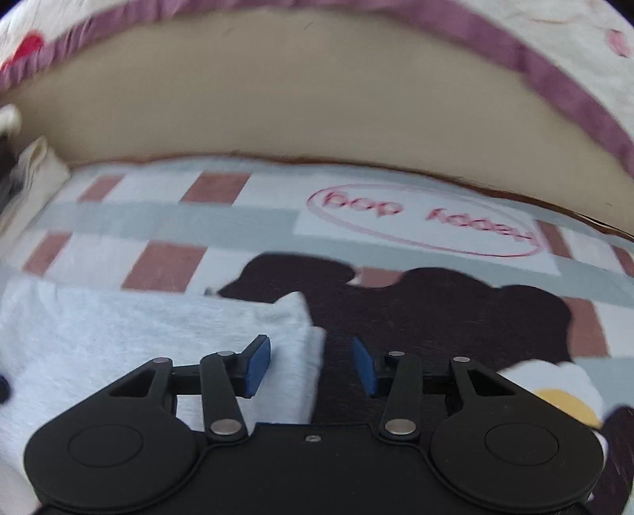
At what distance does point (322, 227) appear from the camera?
1.060 ft

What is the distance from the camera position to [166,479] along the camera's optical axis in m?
0.038

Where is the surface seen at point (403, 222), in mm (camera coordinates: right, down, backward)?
(106, -53, -329)

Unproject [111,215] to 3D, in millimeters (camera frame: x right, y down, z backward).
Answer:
(-291, -76, -349)

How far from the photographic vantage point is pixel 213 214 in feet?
1.114

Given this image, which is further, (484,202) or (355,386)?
(484,202)

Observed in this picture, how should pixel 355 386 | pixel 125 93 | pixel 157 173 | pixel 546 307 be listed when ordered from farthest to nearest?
pixel 157 173, pixel 125 93, pixel 546 307, pixel 355 386

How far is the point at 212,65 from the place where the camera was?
283 mm

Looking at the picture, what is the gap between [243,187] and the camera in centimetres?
37.5

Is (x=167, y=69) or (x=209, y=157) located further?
(x=209, y=157)

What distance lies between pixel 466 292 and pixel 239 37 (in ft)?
1.230

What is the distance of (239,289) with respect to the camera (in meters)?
0.264

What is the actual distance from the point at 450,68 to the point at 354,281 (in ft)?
0.892

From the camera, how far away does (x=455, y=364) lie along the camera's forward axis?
82 mm

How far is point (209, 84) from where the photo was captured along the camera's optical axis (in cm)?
30.2

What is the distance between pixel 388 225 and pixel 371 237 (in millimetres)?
32

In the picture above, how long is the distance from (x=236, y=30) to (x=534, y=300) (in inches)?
17.80

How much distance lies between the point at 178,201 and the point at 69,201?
234 mm

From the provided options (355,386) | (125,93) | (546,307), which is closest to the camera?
(355,386)

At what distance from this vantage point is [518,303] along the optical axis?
0.815ft

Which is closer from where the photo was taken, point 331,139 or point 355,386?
point 355,386

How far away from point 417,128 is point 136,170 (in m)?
0.425

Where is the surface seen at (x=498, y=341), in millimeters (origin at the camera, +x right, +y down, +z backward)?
(165, 65, -219)
